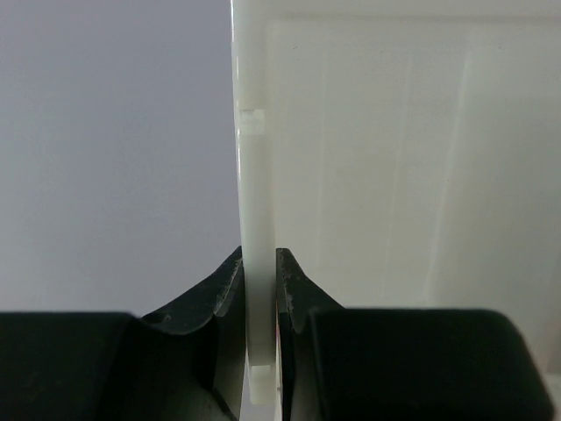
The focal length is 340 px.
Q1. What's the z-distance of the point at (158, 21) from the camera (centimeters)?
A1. 44.9

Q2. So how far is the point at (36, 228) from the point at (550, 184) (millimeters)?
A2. 591

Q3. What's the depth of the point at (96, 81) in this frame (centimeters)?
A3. 45.8

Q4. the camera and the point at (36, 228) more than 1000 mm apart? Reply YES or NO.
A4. NO

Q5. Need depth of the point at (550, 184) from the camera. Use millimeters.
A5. 193

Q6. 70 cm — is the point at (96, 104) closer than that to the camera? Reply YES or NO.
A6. YES

